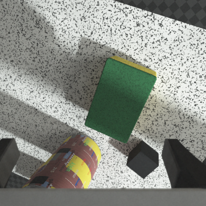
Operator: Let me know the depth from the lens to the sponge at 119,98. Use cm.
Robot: The sponge at 119,98 sits about 21.8 centimetres away.
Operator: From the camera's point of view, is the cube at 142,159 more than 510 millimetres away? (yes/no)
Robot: No.
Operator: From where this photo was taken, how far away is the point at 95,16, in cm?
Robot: Estimated at 23.7 centimetres.
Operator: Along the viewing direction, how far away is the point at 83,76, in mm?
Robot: Close to 265 millimetres.
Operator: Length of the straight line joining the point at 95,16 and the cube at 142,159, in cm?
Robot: Approximately 19.4 centimetres.
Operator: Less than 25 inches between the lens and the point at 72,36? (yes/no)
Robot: Yes.
